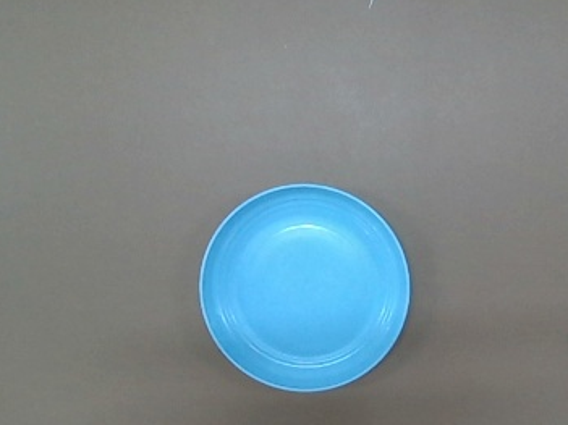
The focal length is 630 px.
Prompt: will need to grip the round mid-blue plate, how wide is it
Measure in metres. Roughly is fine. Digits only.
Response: 0.20

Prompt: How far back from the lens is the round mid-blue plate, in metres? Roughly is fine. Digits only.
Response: 0.61

